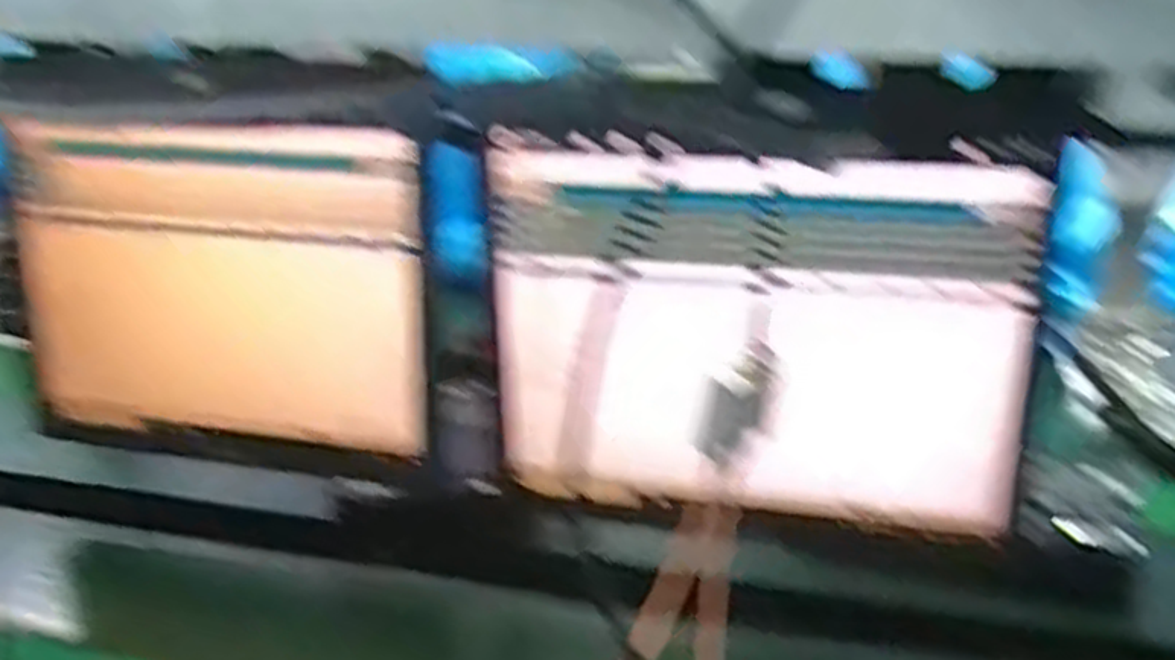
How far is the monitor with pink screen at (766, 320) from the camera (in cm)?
75.0
